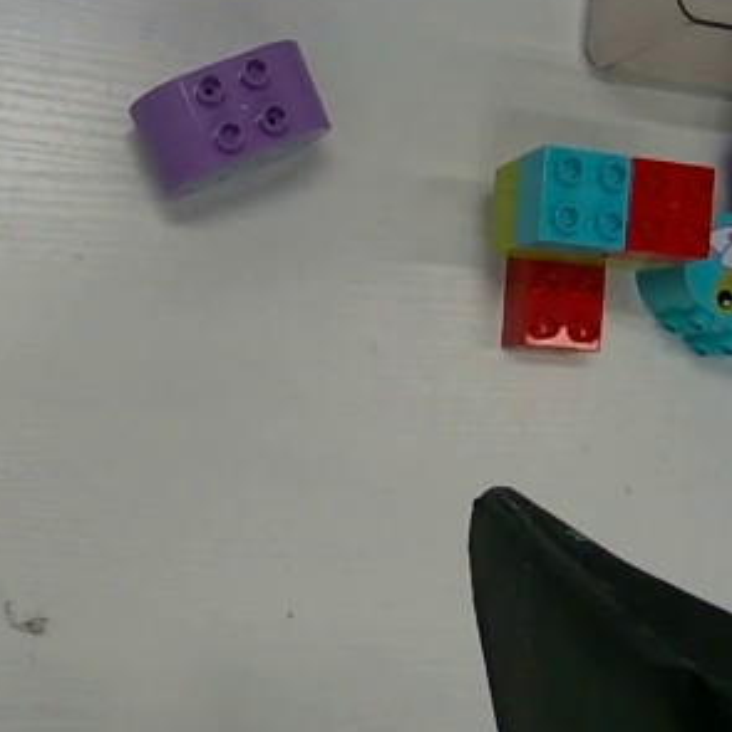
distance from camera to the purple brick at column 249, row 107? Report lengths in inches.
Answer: 12.3 inches
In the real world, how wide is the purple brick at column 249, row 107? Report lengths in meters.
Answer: 0.033 meters
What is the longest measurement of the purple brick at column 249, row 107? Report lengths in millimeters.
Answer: 59 millimeters
